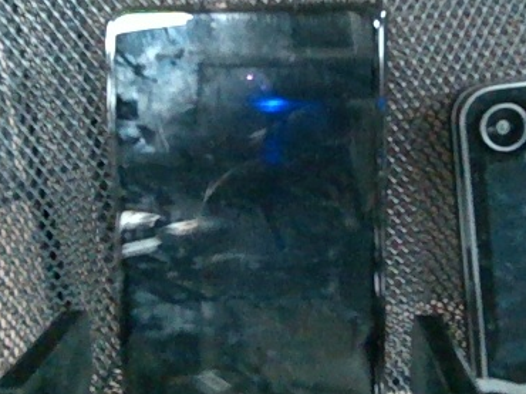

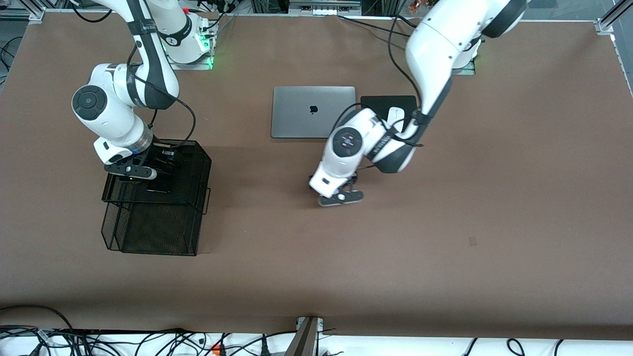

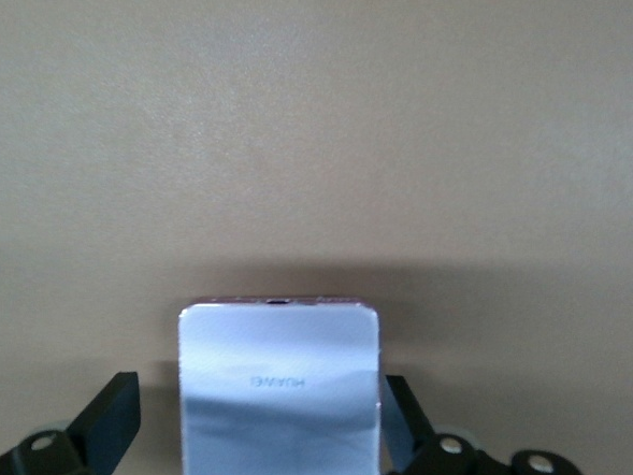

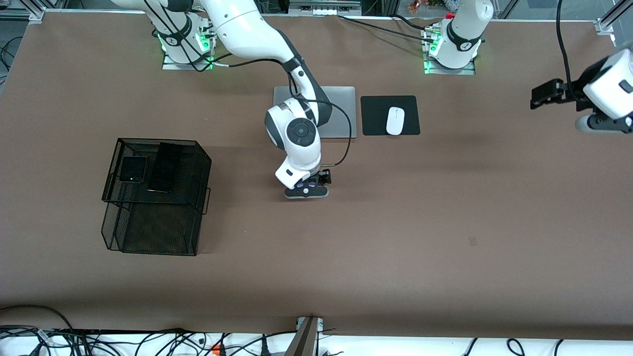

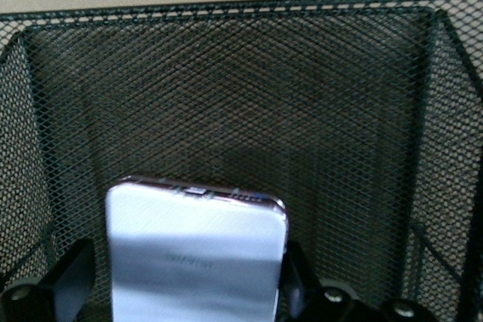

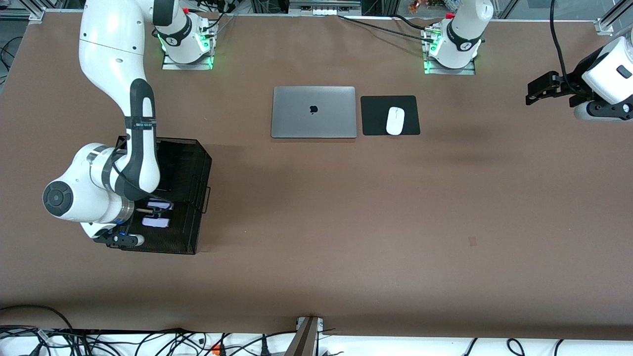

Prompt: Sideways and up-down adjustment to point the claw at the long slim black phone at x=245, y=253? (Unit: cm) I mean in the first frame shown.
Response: left 0.1 / up 3.0

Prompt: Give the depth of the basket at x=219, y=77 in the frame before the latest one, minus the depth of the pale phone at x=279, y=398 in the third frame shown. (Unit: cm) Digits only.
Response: 5.4

